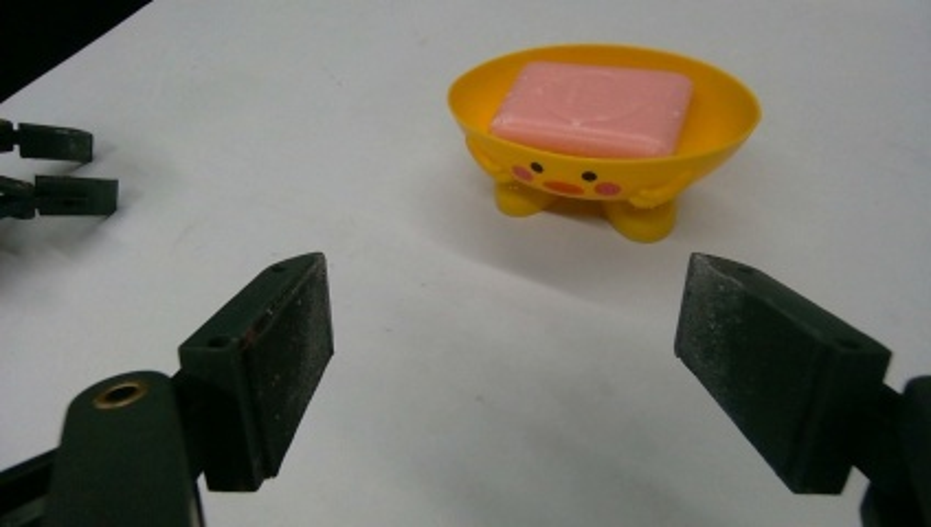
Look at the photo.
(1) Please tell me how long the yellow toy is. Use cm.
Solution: 11.6
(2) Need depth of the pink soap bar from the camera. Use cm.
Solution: 19.5
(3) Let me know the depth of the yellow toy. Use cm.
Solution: 18.3
